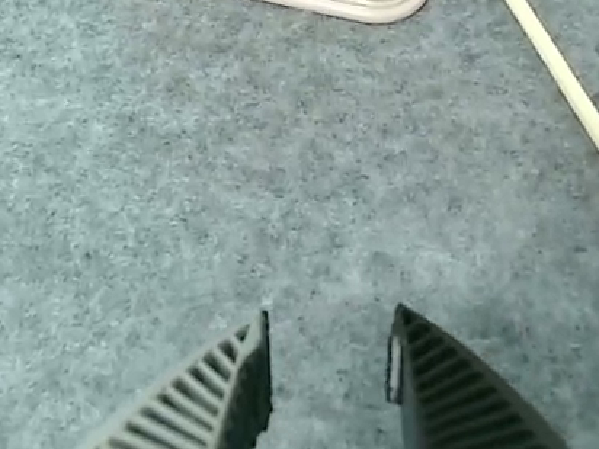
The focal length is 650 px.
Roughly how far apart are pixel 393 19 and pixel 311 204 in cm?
7.3

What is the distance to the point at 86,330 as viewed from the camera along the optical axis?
199 millimetres

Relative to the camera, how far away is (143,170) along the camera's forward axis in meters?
0.22

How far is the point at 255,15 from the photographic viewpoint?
23.4 cm

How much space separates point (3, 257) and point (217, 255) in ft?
0.22

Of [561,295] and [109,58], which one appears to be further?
[109,58]

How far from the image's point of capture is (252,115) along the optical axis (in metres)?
0.22

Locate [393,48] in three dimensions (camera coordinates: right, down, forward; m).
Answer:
(0.032, -0.060, 0.221)

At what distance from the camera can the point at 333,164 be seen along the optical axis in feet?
0.68

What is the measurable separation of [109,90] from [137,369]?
0.10m

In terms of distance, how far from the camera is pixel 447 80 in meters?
0.21

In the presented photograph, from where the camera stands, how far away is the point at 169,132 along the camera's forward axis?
22.0 cm

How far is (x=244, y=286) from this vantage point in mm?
197

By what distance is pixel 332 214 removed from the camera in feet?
0.66

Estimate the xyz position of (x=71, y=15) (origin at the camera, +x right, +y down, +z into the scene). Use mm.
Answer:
(-82, -75, 243)

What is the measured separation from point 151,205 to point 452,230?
9.4 cm

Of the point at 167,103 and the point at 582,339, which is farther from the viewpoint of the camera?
the point at 167,103

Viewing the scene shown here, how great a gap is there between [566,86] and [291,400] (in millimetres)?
129

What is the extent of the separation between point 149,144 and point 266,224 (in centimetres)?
5.0

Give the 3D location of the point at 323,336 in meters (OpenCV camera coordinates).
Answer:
(0.007, 0.032, 0.188)
